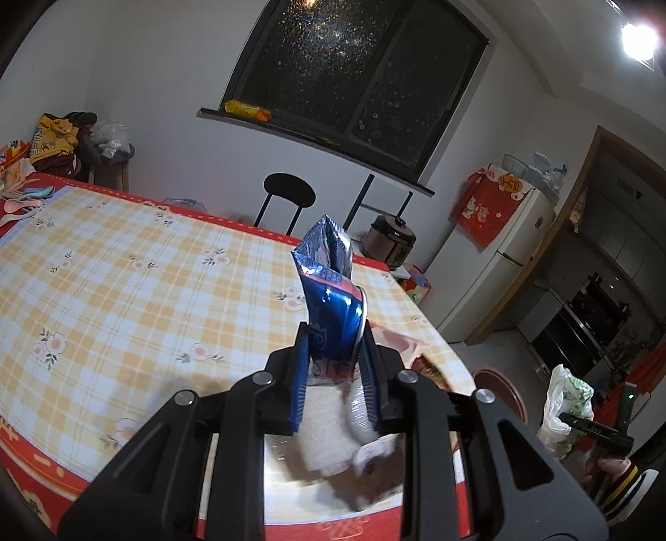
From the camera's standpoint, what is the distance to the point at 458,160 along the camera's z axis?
1.598 metres

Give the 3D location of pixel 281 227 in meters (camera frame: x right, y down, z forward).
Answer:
(-0.324, -0.245, 1.579)

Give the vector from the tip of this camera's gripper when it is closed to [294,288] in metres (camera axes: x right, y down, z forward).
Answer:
(-0.080, 0.010, 0.400)

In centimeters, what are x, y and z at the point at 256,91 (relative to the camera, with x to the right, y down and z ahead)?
(-41.6, -94.7, 110.3)

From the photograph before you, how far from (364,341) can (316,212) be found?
1.519 m

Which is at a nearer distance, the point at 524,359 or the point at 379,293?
the point at 379,293

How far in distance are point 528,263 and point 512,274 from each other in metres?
0.208

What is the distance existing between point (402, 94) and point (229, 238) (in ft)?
4.869

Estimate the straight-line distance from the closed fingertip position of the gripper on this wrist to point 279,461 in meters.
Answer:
0.237

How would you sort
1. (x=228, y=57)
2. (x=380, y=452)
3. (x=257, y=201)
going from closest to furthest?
(x=380, y=452), (x=228, y=57), (x=257, y=201)

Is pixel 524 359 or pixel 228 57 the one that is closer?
pixel 228 57

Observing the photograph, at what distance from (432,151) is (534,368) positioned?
275.4 cm

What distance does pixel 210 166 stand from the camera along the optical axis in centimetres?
117.8

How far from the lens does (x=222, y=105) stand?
3.348 feet

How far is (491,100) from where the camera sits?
1.322 metres

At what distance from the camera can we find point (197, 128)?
3.373 ft

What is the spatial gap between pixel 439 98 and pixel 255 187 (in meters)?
1.410

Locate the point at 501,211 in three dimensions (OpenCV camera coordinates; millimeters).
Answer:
(1124, -371, 1416)

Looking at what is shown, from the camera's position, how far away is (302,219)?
1567 mm

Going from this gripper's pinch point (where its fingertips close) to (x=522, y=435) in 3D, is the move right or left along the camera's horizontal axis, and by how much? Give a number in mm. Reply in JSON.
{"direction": "right", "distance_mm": 51}

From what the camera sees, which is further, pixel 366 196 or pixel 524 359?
pixel 524 359

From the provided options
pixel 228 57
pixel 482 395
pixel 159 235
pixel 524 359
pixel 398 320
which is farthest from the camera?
pixel 524 359

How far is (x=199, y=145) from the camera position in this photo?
3.571ft

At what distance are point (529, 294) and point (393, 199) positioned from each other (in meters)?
1.979

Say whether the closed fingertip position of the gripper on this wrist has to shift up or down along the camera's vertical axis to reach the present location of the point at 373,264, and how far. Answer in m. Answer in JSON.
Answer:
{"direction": "up", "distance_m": 0.042}

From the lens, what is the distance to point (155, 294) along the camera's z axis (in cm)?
35.1

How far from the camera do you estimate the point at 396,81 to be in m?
1.280
